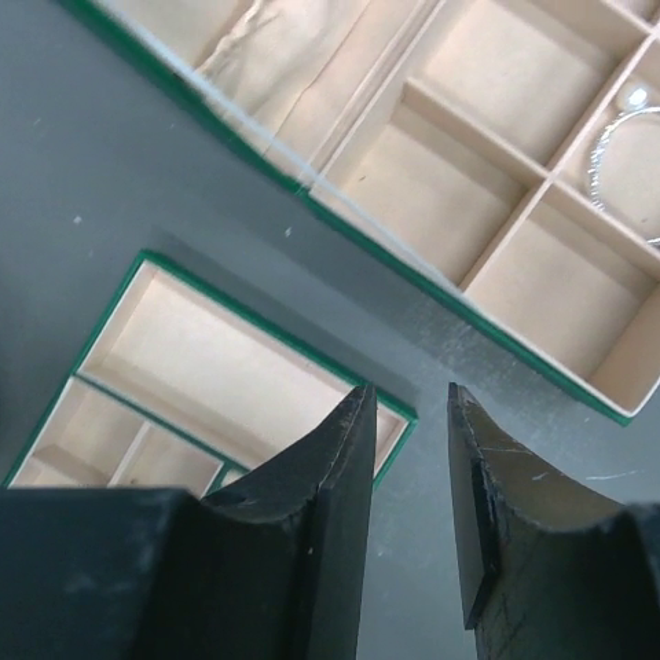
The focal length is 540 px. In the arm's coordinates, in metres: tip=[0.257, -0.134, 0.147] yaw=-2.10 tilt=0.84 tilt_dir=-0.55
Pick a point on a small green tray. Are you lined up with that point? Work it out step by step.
Small green tray: pixel (206, 358)
Where the gripper would land if lowered straight down: (408, 360)
Gap right in the image ≈ -0.104 m
Gap up in the image ≈ 0.003 m
Image right, in the arm's axes = (cos(yaw), sin(yaw)) = (cos(-2.10), sin(-2.10)) = (-0.505, -0.863)
Image up, in the arm's axes = (-sin(yaw), cos(yaw)) = (0.863, -0.505)
Move = gap right × image right + gap up × image up = -0.104 × (-0.505, -0.863) + 0.003 × (0.863, -0.505) = (0.055, 0.088) m
Goal = tip + move = (0.257, -0.134) + (0.055, 0.088) = (0.312, -0.046) m
Length of the move = √(0.055² + 0.088²) = 0.104 m
Lined up (within 0.02 m)? 0.104 ≥ 0.02, so no
